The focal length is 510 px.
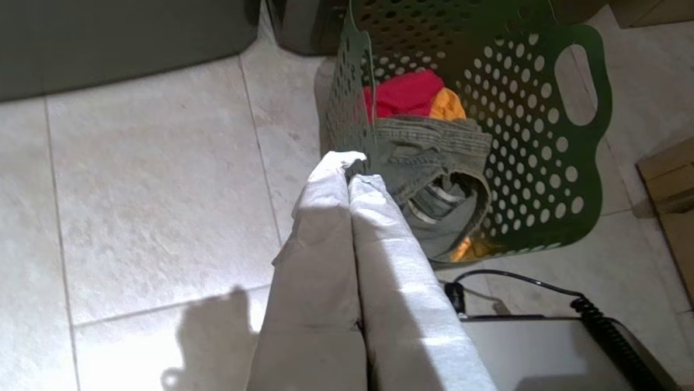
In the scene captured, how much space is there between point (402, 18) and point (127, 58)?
0.42 meters

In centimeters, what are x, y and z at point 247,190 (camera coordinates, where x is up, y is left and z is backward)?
(1.0, 16.8, -82.5)

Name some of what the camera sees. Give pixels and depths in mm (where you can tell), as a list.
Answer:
- clothes (423, 151): 724 mm
- basket (540, 158): 695 mm
- coiled cable (588, 313)

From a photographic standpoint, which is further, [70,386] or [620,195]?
[620,195]

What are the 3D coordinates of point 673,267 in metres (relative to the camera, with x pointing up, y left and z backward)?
(-0.133, -0.592, -0.975)

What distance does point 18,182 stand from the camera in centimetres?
74.1

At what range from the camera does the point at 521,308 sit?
874mm

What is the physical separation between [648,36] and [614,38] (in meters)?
0.08

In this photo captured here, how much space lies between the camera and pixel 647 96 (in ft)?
3.51

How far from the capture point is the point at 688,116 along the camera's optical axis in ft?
3.54

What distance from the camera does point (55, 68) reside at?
0.72 metres

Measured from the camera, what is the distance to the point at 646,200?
39.21 inches

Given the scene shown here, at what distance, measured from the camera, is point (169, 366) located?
71.5 cm

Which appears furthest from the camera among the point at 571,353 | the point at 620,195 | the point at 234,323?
the point at 620,195

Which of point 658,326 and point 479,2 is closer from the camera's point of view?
point 479,2

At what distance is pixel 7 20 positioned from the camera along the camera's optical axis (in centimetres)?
60.7

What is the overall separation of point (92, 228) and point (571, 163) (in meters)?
0.68

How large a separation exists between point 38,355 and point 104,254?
0.553ft
